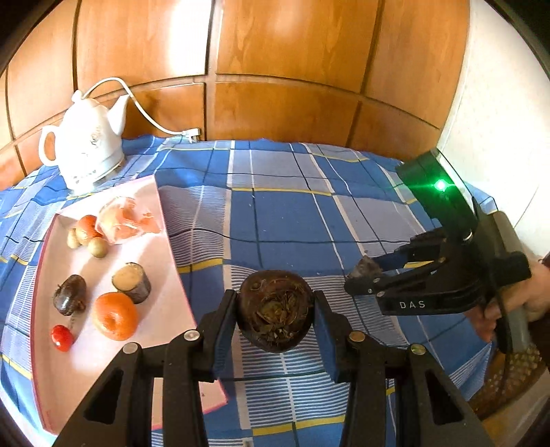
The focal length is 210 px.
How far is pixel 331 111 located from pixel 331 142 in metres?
0.092

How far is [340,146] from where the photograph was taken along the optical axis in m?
0.540

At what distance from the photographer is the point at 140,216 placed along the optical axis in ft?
0.669

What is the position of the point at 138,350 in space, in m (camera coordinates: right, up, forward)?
(-0.052, -0.043, 0.061)

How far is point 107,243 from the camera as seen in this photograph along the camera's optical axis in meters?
0.193

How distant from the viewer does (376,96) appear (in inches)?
16.78

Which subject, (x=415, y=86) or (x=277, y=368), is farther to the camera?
(x=415, y=86)

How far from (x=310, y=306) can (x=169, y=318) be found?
0.129 meters

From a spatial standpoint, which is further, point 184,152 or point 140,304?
point 184,152

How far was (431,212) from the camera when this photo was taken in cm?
10.2

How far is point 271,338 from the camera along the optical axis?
3.84 inches

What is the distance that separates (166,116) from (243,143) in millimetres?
214

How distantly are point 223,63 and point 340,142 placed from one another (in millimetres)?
376

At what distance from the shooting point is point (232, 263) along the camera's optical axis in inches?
7.83

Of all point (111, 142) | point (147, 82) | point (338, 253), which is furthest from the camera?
point (147, 82)

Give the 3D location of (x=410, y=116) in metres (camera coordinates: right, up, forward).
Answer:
(0.425, 0.383, 0.470)

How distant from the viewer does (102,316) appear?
117mm

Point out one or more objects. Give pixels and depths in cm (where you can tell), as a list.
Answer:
- small red fruit (63,338)
- small dark chunk (363,268): 20.0 cm
- pink tray (164,260): 20.2 cm
- plastic bag (125,219): 18.3 cm
- dark round fruit (275,315): 10.0 cm
- white kettle (86,151)
